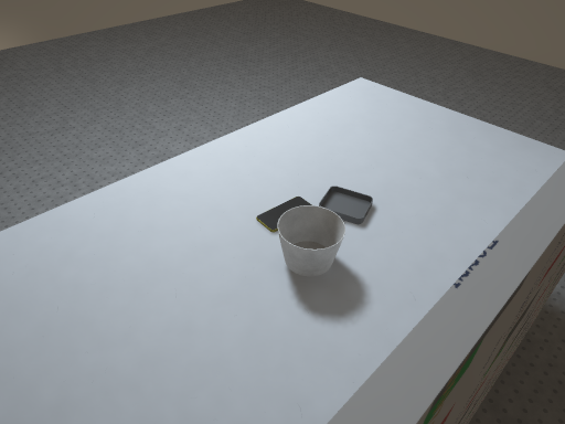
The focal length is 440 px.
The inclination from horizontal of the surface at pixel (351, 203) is 0 degrees.
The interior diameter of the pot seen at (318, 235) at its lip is 6 inches.
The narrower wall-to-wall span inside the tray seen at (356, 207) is 4 inches.
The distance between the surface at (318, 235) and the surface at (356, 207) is 7 inches.
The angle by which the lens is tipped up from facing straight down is 51 degrees.
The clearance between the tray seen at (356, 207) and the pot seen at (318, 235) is 4 inches.
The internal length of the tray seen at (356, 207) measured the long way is 5 inches.
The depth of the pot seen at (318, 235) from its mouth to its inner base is 4 inches.
